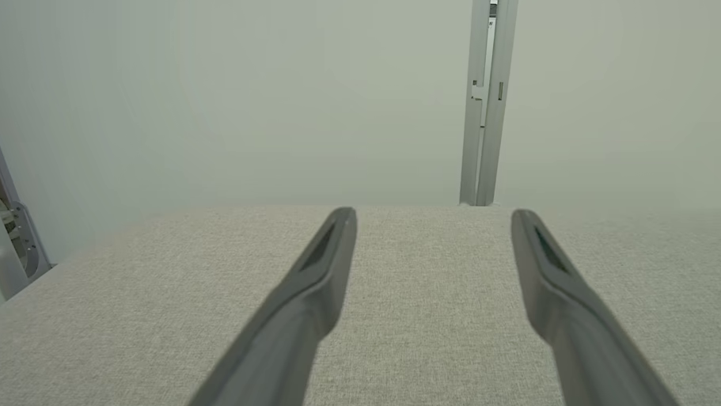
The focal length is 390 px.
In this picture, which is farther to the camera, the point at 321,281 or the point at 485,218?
the point at 485,218

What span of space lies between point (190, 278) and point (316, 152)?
0.47 m

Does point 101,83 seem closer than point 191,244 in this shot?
No

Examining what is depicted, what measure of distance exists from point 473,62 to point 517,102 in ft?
0.39

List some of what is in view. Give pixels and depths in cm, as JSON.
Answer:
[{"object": "post", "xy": [508, 23], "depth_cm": 68.1}]

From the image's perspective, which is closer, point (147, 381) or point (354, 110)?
point (147, 381)

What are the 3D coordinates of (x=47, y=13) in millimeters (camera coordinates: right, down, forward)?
(-580, -355, 775)

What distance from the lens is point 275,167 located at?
858mm

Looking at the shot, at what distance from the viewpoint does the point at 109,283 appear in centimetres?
40.9

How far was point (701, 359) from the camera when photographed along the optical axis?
25.1 cm

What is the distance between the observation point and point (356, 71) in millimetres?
753

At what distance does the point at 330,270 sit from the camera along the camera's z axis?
0.09 meters

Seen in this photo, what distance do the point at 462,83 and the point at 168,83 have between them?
57.6 cm

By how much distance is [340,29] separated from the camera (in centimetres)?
72.4

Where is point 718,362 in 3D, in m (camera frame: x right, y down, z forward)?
(0.268, 0.121, 0.248)

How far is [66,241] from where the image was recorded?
1.00 meters

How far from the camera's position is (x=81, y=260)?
470mm

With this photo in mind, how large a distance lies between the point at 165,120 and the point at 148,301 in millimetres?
573
